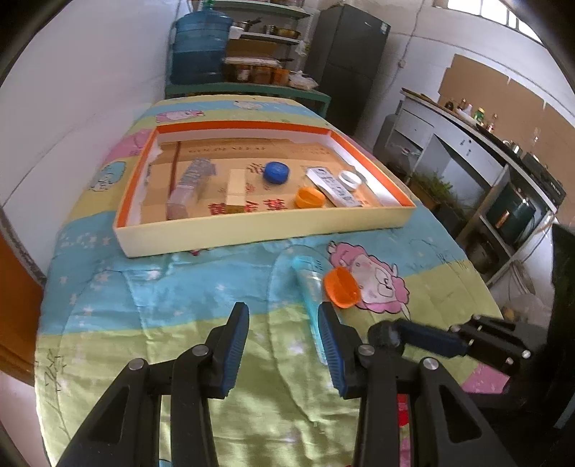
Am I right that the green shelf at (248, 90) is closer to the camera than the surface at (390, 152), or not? Yes.
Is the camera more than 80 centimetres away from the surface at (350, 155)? No.
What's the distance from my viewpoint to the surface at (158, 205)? 18.3 centimetres.
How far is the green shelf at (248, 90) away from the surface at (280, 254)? 97.6 centimetres.
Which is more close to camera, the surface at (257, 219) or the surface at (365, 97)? The surface at (257, 219).
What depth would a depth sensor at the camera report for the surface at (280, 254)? 17.7 centimetres.
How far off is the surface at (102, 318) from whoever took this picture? 10.7 centimetres.
